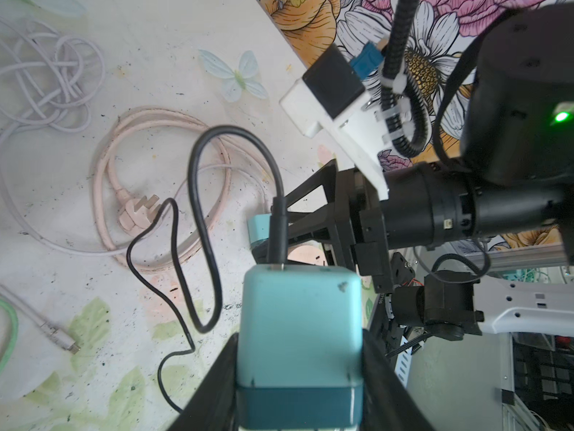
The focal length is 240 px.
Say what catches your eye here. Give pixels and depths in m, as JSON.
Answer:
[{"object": "teal plug", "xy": [299, 329], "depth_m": 0.077}]

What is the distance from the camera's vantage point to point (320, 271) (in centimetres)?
8.1

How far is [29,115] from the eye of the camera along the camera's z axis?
0.243 metres

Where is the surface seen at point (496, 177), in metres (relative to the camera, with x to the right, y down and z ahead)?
(0.114, -0.019, 0.125)

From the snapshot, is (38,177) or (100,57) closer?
(38,177)

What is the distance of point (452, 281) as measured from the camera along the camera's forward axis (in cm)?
33.7

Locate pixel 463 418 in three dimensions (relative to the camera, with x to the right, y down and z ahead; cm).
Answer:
(36.3, 38.8, 49.4)

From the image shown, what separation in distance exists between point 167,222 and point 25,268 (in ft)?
0.369

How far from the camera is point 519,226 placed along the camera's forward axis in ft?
0.499

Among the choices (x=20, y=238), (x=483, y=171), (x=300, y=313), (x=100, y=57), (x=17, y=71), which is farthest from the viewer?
(x=100, y=57)

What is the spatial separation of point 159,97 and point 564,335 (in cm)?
55.4

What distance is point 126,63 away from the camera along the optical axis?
302 millimetres

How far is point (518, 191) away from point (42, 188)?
0.378 meters

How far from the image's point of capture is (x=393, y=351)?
0.393 m

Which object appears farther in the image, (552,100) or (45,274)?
(45,274)

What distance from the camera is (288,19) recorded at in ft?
1.726

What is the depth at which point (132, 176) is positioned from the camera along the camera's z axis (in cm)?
27.7

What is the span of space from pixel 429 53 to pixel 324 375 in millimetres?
551
